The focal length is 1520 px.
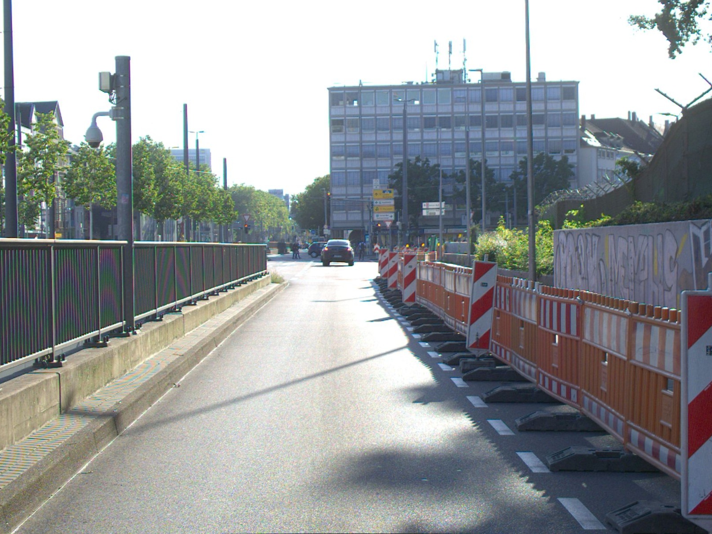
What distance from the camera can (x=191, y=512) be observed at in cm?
849

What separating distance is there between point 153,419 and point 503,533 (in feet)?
17.7

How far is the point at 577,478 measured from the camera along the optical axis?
390 inches

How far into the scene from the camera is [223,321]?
81.7 feet

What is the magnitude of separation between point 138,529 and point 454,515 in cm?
179

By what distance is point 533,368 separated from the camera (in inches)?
617

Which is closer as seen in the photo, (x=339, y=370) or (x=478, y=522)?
(x=478, y=522)

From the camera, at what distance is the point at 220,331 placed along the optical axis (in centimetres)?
2272

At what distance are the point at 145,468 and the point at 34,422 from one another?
0.84 metres

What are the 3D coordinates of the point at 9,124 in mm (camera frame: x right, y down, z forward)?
(-8304, -3392, 36430)

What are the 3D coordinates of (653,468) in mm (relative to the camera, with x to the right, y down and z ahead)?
(1949, 1311, 9996)

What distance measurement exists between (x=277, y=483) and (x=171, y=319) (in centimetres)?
1016

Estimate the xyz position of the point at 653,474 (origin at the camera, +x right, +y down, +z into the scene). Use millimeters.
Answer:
(1946, 1348, 10016)

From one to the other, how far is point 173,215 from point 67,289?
210 ft

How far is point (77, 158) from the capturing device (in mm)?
46993

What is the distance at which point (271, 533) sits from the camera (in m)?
7.85

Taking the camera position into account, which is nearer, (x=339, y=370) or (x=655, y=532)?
(x=655, y=532)

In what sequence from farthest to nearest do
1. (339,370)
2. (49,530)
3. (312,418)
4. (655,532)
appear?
(339,370)
(312,418)
(49,530)
(655,532)

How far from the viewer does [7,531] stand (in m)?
7.55

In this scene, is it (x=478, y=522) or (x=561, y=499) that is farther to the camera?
(x=561, y=499)

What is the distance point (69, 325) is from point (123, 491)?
372 centimetres

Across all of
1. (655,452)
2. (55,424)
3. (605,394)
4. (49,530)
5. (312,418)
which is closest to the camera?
(49,530)

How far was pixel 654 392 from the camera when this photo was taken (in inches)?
388
